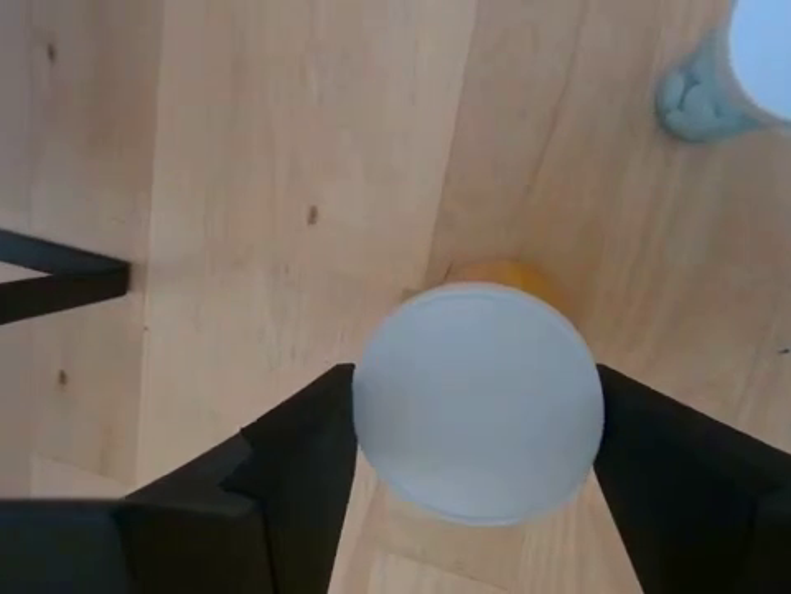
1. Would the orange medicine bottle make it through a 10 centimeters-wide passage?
Yes
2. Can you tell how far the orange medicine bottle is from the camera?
About 9.1 centimeters
